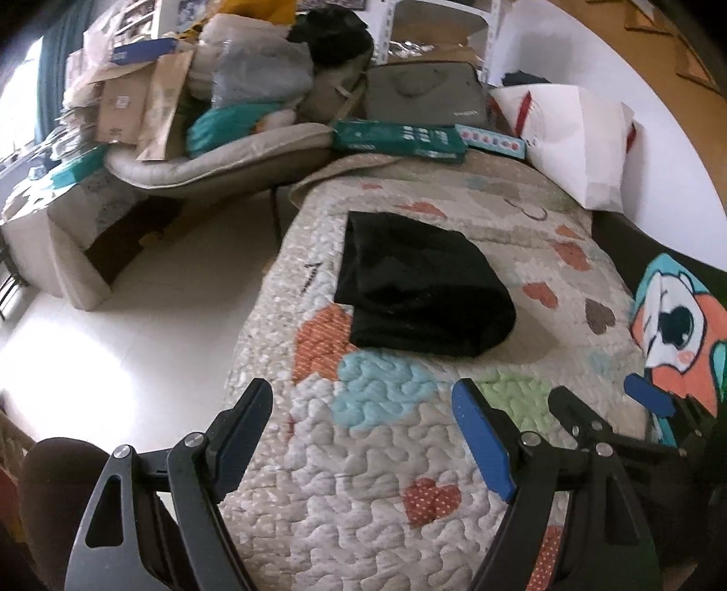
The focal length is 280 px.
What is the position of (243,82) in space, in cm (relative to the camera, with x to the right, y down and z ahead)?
(-30.5, -57.7, 49.7)

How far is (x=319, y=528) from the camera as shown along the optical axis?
0.497ft

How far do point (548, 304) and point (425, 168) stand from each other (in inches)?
17.35

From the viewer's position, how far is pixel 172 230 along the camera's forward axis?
3.346 feet

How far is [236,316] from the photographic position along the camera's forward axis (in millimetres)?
740

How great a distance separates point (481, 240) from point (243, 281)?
71.9cm

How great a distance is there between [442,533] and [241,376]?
0.245 m

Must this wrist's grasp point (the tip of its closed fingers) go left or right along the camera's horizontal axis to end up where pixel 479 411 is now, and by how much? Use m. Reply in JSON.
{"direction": "right", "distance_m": 0.042}

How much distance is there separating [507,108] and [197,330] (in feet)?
3.575

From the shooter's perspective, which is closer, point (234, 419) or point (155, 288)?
point (234, 419)

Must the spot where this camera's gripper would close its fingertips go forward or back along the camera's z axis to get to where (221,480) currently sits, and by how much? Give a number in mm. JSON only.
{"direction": "back", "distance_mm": 69}

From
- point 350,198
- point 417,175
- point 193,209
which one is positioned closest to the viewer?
point 350,198

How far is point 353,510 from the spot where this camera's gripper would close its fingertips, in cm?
11.7

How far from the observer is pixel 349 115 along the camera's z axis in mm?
739

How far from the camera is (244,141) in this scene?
515 mm

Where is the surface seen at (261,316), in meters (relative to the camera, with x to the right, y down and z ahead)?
(-0.128, 0.012, 0.337)

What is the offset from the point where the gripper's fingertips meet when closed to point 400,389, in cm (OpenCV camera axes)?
(3.4, 3.9, 10.9)

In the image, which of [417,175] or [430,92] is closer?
[417,175]

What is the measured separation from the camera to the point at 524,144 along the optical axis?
0.590 meters

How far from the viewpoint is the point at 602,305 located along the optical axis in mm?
345

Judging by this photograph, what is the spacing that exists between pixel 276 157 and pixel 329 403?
0.539m

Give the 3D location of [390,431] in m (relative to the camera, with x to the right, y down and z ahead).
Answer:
(0.023, 0.101, 0.211)

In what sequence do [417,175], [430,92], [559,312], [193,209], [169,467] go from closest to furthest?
[169,467] → [559,312] → [417,175] → [430,92] → [193,209]

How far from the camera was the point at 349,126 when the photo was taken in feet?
1.964

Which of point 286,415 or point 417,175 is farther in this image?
point 417,175

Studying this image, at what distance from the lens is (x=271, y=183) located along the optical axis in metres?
0.608

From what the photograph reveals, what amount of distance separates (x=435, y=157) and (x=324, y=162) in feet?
0.877
